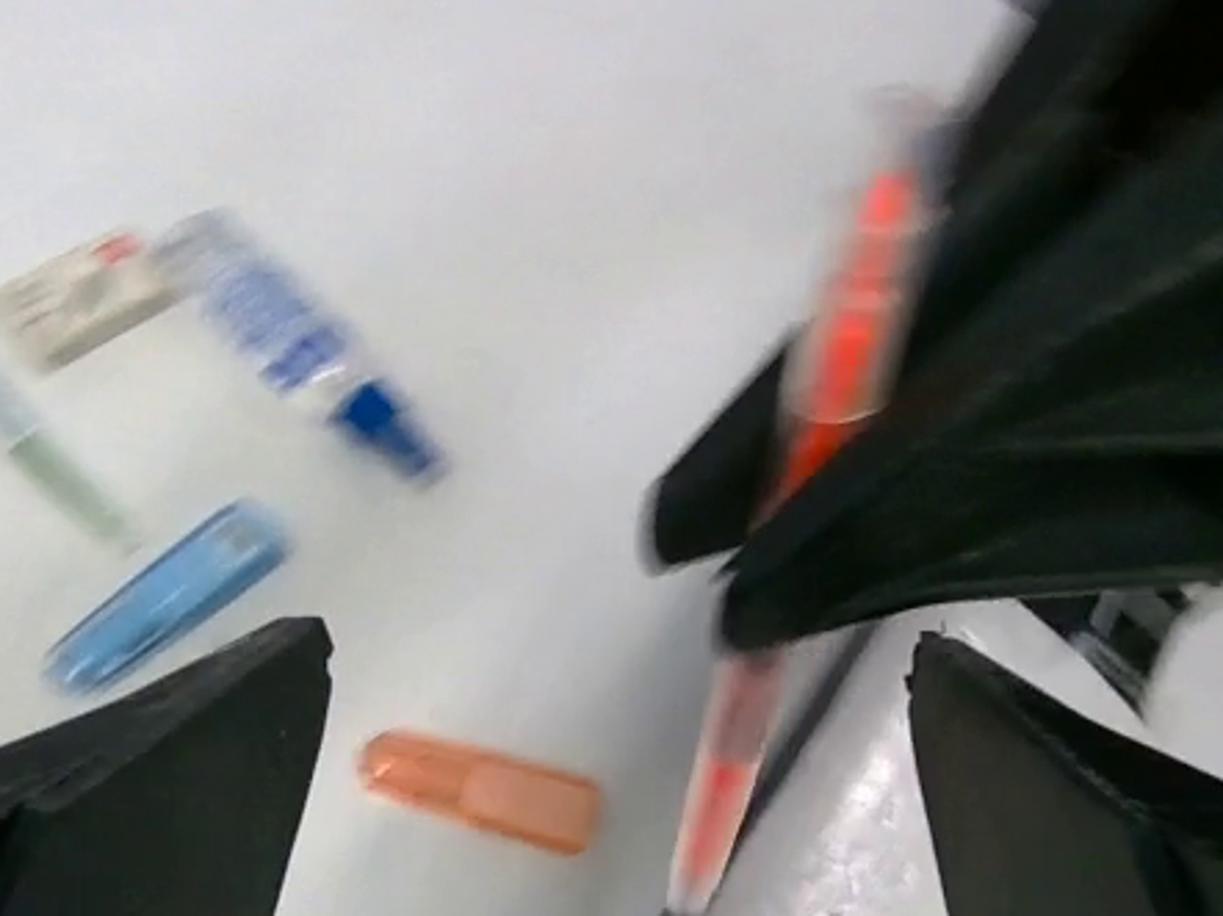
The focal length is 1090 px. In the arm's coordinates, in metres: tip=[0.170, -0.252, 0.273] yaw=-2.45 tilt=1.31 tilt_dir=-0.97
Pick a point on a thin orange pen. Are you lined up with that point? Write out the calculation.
Thin orange pen: pixel (842, 361)
Going straight down, the gripper lands at: (399, 860)
Error right in the picture ~ 0.012 m
Error up in the picture ~ 0.021 m
Picture right, in the arm's axes = (cos(yaw), sin(yaw)) = (cos(-2.45), sin(-2.45)) = (-0.770, -0.638)
Picture up, in the arm's axes = (-sin(yaw), cos(yaw)) = (0.638, -0.770)
Move = error right * picture right + error up * picture up = 0.012 * (-0.770, -0.638) + 0.021 * (0.638, -0.770) = (0.004, -0.024) m
Target = tip + move = (0.170, -0.252) + (0.004, -0.024) = (0.174, -0.276) m
Length of the move = sqrt(0.004**2 + (-0.024)**2) = 0.024 m
Lined up (within 0.02 m)? 0.024 >= 0.02, so no
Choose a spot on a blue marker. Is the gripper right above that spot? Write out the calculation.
Blue marker: pixel (308, 355)
Going straight down, the gripper lands at: (399, 860)
Error right in the picture ~ -0.055 m
Error up in the picture ~ 0.178 m
Picture right, in the arm's axes = (cos(yaw), sin(yaw)) = (cos(-2.45), sin(-2.45)) = (-0.770, -0.638)
Picture up, in the arm's axes = (-sin(yaw), cos(yaw)) = (0.638, -0.770)
Move = error right * picture right + error up * picture up = -0.055 * (-0.770, -0.638) + 0.178 * (0.638, -0.770) = (0.156, -0.102) m
Target = tip + move = (0.170, -0.252) + (0.156, -0.102) = (0.326, -0.354) m
Length of the move = sqrt(0.156**2 + (-0.102)**2) = 0.186 m
Lined up (within 0.02 m)? 0.186 >= 0.02, so no
